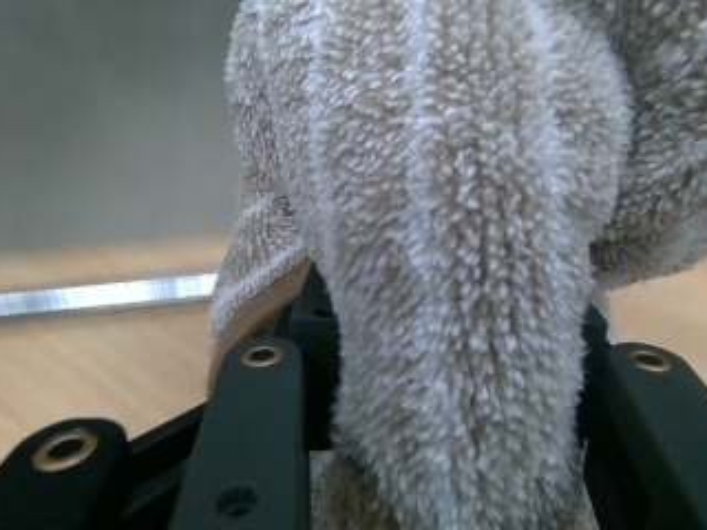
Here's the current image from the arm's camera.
Operator: Check whether point x=531, y=131 lies at a greater depth than point x=160, y=175. Answer yes or no.
Robot: No.
Operator: Check whether point x=604, y=347 lies at a greater depth than point x=115, y=111. Answer yes or no.
Robot: No.
Operator: Check whether point x=593, y=168 lies at a greater depth than point x=9, y=78. Answer yes or no.
Robot: No.
Operator: Kindly provide the distance between point x=604, y=347 and point x=115, y=111. Use centimeters. Digits only.
Robot: 22.9
Operator: Camera distance of point x=454, y=292? Use centimeters. Digits only.
Robot: 6.5
